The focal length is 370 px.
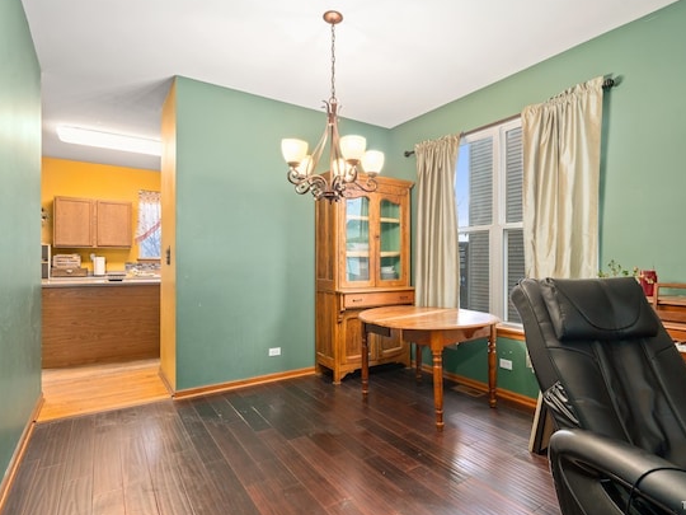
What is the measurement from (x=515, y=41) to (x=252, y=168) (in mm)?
2468

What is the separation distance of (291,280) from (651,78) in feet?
10.7

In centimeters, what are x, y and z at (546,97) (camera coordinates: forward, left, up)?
(284, -161, 126)

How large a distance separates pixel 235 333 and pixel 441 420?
199cm

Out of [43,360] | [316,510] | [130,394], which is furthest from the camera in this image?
[43,360]

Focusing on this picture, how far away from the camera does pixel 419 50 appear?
2807 mm

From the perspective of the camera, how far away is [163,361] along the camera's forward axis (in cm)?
388

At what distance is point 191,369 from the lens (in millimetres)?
3368

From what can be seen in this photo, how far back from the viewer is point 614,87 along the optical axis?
2434mm

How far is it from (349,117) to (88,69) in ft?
7.87

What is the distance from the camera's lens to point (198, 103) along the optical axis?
339 centimetres

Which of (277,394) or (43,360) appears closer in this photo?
(277,394)

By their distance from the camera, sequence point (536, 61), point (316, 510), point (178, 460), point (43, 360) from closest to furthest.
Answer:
point (316, 510)
point (178, 460)
point (536, 61)
point (43, 360)

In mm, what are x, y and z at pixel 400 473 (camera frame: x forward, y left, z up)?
(2057, -324, -1186)

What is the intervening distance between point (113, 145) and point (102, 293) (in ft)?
6.26

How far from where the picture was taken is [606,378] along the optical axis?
50.9 inches

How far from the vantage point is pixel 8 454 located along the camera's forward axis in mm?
2114

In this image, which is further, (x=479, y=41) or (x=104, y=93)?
(x=104, y=93)

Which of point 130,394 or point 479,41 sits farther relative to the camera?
point 130,394

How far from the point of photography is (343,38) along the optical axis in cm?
269

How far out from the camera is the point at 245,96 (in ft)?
11.9

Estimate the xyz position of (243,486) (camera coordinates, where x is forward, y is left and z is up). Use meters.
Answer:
(2.00, 0.51, -1.19)

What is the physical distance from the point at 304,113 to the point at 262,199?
1032 millimetres
